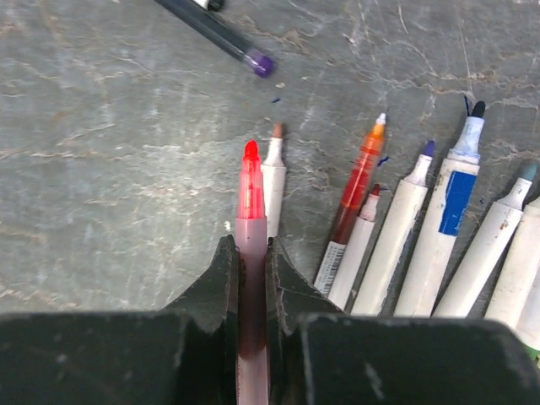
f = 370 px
Q1. Of the point at column 369, row 28 and the point at column 84, row 180, which lies nearer to the camera? Tell me briefly.
A1. the point at column 369, row 28

Q2. Of the point at column 90, row 283 and the point at column 479, row 124, which lies nearer to the camera? Tell me briefly.
A2. the point at column 479, row 124

Q3. Of the point at column 446, row 56 and the point at column 209, row 234, which lies nearer to the camera? Tell me briefly.
A3. the point at column 446, row 56

Q4. Need depth of the point at column 189, row 29 from the camera. [millimeters] Tell me briefly.
A4. 178 millimetres.

Q5. If you measured straight from the point at column 446, row 56 to the point at column 189, row 29 with a ruler, what would you get? [millimeters] Tell me briefly.
A5. Best guess: 121 millimetres.

Q6. How far from the point at column 84, row 180 is the point at column 90, row 283? [millimeters] Tell me briefly.
A6. approx 60 millimetres

